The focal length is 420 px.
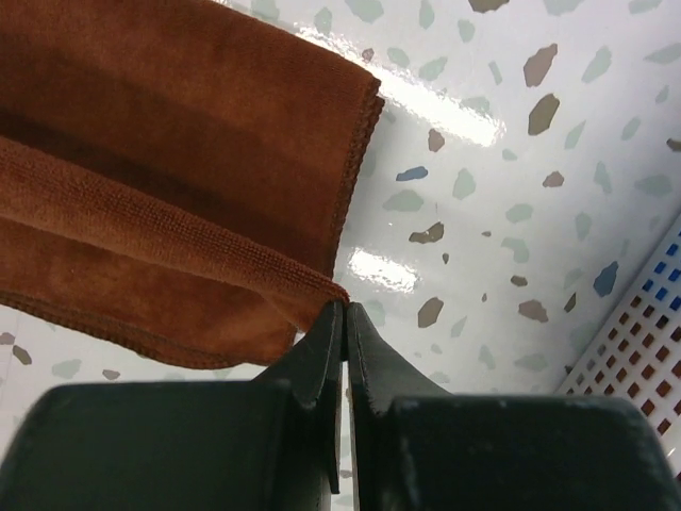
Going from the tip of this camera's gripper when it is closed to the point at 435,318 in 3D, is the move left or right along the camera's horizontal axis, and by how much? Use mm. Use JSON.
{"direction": "right", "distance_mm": 52}

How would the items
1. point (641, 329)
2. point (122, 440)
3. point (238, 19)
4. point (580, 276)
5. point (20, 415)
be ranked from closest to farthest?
point (122, 440)
point (238, 19)
point (641, 329)
point (580, 276)
point (20, 415)

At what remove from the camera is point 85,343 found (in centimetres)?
24.3

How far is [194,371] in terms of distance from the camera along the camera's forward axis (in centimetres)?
25.1

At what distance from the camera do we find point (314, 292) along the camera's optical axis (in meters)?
0.143

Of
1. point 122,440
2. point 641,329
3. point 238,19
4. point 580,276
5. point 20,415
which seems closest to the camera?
point 122,440

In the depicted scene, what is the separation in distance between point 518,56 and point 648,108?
0.073 m

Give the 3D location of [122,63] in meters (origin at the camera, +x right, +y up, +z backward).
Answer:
(-0.102, 0.090, -0.187)

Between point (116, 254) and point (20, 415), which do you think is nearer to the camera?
point (116, 254)

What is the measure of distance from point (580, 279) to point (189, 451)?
253 mm

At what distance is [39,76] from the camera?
0.187m

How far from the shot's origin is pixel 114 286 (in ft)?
0.731

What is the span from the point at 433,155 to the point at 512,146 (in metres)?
0.040

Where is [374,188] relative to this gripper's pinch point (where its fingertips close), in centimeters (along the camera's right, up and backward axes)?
(1.4, 5.6, -6.8)

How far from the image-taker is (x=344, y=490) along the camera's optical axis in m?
0.110

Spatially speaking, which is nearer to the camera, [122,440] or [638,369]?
[122,440]

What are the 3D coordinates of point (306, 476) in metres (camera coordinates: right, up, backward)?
(-0.006, -0.030, -0.057)

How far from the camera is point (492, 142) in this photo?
21.1cm

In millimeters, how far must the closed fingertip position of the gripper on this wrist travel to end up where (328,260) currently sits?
72

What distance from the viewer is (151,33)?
184mm

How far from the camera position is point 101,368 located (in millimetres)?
250

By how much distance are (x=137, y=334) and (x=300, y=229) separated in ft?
0.366

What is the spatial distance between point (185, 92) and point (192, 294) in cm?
10.3

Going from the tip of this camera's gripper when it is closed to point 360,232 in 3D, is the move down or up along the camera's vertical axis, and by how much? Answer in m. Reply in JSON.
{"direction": "up", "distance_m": 0.034}

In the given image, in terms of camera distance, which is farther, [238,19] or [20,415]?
[20,415]

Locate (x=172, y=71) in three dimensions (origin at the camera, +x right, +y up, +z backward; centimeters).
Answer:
(-8.0, 8.6, -18.8)

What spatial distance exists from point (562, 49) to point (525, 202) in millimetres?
74
